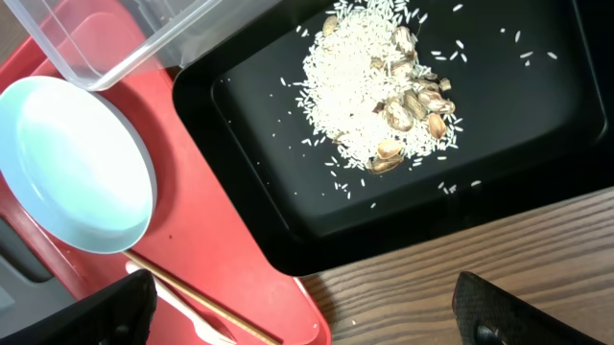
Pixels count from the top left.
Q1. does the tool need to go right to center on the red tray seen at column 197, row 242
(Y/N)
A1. N

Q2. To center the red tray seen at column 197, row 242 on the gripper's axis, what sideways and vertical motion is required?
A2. Left: 0.113 meters, down: 0.131 meters

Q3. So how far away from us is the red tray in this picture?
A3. Around 0.325 meters

